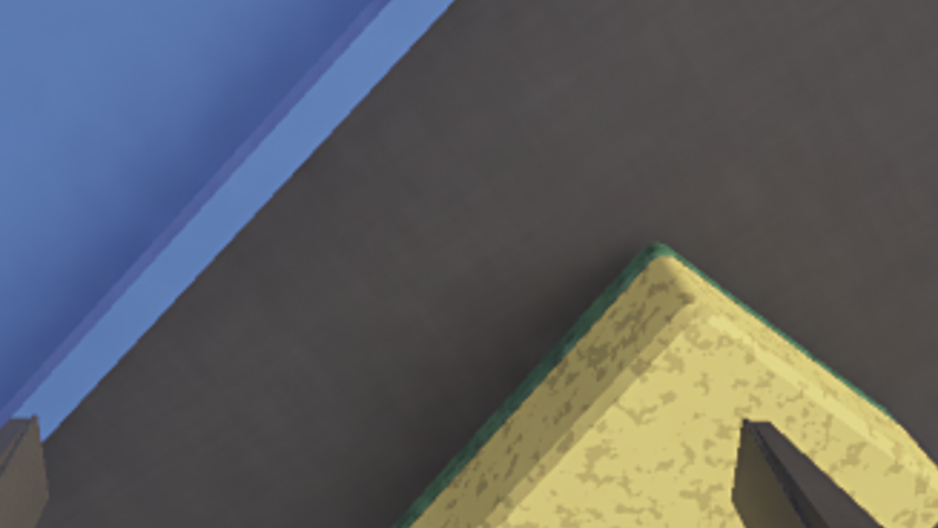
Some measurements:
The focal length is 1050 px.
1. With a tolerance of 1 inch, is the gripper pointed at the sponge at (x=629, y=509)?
no
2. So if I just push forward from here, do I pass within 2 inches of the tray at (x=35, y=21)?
no
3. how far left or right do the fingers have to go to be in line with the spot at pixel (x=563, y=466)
1.3 inches to the right
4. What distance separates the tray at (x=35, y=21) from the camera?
roughly 7.6 inches
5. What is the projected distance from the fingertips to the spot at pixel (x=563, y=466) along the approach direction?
roughly 1.2 inches
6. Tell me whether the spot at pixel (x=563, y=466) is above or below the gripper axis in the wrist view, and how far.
0.9 inches down
